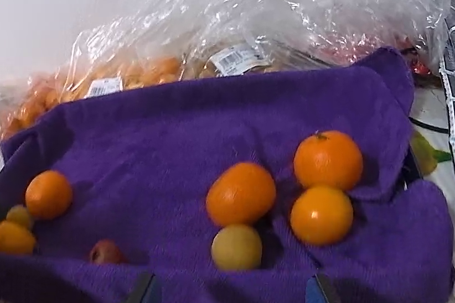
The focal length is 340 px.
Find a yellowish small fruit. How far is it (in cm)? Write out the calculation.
Position in the image: (237, 248)
Endpoints: (211, 247), (262, 247)
Size in pixels = 262 - 211 = 51 px
Physical size: about 2.6 cm
Depth = focal length * physical size / size in pixels = 340 * 2.6 / 51 = 17.3 cm
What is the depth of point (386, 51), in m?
0.258
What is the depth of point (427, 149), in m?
0.234
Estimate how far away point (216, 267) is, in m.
0.187
